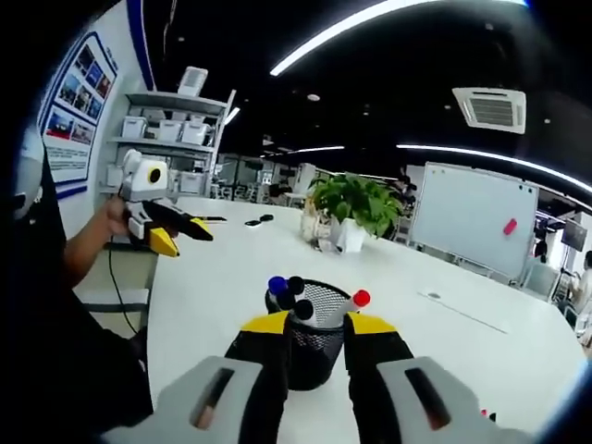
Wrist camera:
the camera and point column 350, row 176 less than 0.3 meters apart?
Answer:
No.
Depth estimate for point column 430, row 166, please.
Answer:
1.19 meters.
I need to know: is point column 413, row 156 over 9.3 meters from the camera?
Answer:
No.
